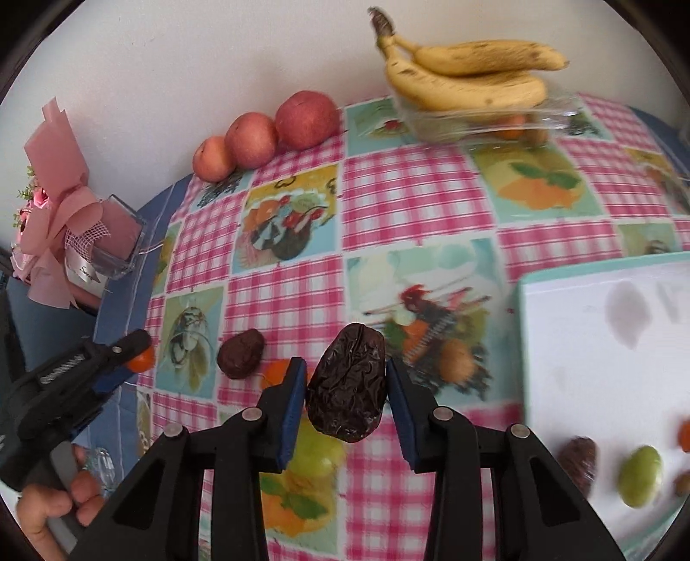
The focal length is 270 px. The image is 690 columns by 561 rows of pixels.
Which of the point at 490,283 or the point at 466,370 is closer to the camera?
the point at 466,370

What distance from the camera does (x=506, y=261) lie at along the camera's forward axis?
6.50 inches

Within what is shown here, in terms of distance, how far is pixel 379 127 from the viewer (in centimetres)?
26.7

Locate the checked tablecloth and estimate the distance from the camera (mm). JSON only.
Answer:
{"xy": [413, 194], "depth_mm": 208}

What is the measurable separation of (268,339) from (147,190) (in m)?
0.508

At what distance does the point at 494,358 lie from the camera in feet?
0.494

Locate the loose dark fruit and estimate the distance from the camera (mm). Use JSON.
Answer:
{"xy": [241, 353], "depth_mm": 190}

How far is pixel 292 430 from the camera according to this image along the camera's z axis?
0.077m

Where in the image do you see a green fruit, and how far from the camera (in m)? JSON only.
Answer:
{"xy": [321, 451], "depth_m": 0.140}

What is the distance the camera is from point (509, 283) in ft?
0.528

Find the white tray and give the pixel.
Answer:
(604, 345)

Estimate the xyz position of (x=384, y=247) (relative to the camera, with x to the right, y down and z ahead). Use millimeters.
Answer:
(31, -38, 202)

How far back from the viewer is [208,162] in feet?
0.992

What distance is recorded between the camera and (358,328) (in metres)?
0.124

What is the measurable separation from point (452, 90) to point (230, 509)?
26.9 centimetres

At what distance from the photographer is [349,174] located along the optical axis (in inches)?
9.64

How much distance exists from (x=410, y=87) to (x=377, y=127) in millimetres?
108

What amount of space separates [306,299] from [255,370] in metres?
0.075

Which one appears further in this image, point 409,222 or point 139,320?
point 139,320

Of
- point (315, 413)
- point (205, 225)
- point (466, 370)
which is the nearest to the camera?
point (315, 413)

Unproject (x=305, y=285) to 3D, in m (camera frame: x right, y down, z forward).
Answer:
(-0.032, -0.009, 0.217)

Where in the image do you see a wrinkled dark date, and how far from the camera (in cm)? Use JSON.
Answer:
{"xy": [347, 383], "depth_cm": 11.0}
